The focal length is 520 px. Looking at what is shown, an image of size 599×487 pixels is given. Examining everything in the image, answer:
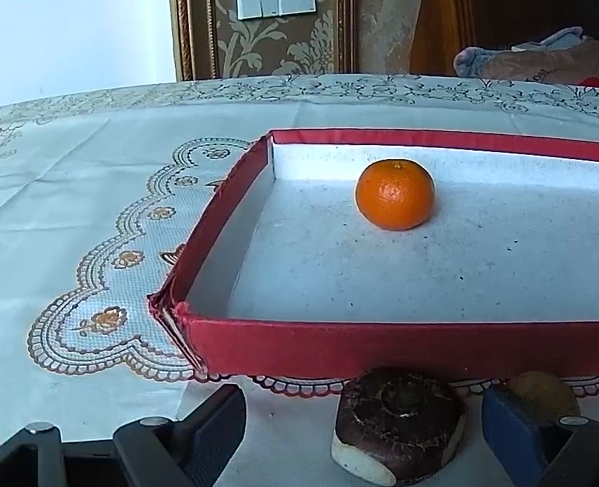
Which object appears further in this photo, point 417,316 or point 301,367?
point 417,316

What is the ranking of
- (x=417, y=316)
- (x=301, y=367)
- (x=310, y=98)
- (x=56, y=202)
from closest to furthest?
(x=301, y=367)
(x=417, y=316)
(x=56, y=202)
(x=310, y=98)

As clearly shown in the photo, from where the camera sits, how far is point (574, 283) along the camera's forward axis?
23.2cm

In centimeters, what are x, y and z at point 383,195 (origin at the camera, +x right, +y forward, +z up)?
(4.4, 27.3, 2.5)

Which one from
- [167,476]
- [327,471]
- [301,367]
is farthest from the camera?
[301,367]

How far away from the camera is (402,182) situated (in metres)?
0.27

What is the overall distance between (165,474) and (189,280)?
0.14 metres

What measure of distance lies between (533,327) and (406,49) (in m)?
1.22

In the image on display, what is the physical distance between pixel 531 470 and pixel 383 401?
0.212 ft

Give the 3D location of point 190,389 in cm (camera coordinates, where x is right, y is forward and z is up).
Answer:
(-4.2, 19.2, -5.5)

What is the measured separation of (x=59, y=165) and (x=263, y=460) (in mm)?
352

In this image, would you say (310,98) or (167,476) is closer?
(167,476)

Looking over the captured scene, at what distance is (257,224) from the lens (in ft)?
0.97

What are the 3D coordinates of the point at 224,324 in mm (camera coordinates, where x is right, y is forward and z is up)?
(-25, 173, -27)

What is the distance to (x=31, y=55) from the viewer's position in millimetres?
764

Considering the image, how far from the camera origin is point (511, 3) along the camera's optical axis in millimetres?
1262

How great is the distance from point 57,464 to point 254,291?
0.543ft

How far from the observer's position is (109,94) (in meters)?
0.64

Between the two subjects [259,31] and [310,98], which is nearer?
[310,98]

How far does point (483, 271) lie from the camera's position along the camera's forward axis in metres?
0.25

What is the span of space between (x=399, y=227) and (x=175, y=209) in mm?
142

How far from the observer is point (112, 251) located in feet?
0.94

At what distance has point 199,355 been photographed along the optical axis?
185 mm
